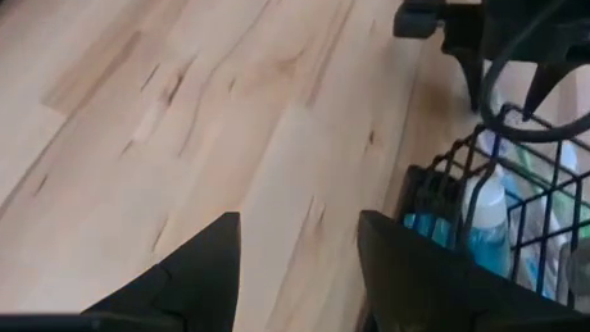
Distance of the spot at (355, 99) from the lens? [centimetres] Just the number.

34.8

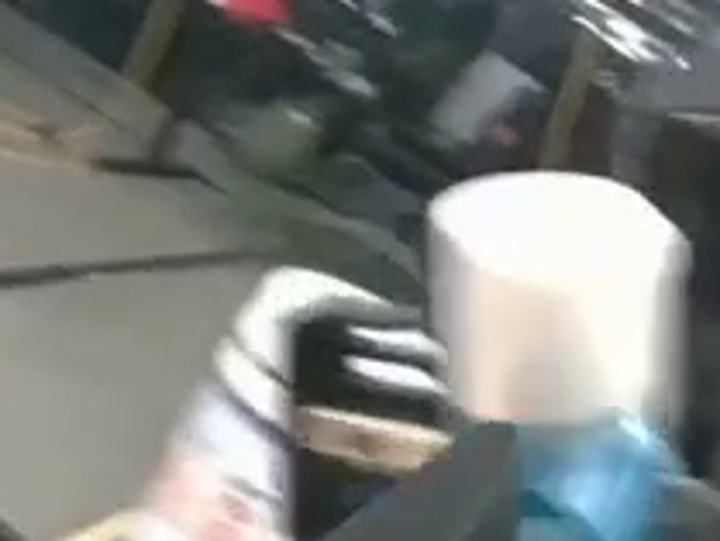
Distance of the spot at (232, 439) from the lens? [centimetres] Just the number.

52.6

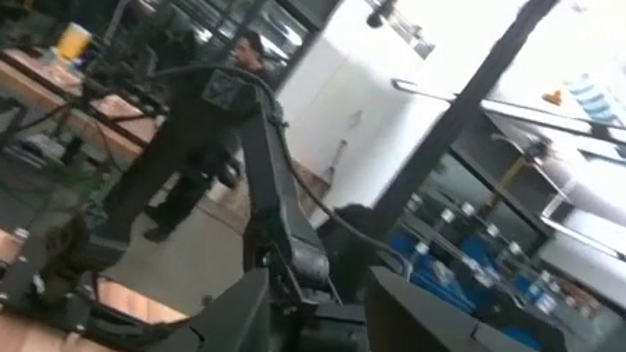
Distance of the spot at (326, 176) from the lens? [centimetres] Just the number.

518.0

